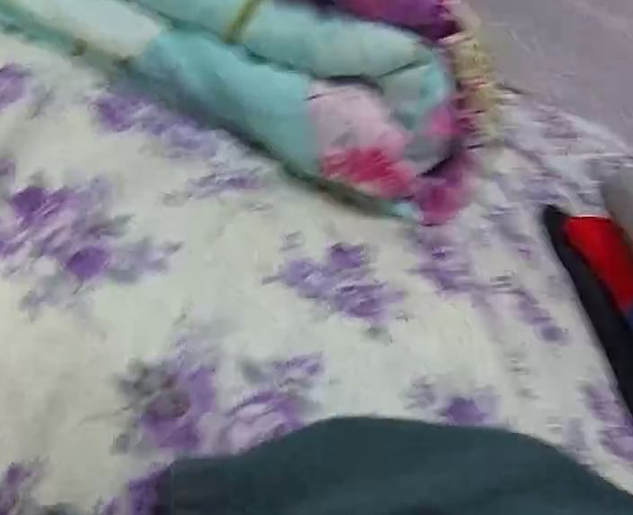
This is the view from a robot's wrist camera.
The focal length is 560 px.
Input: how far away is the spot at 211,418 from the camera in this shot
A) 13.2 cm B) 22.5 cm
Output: A)
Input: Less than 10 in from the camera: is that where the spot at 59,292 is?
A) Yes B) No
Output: A)
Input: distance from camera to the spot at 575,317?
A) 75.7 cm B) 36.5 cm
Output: B)
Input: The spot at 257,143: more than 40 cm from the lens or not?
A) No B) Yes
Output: A)
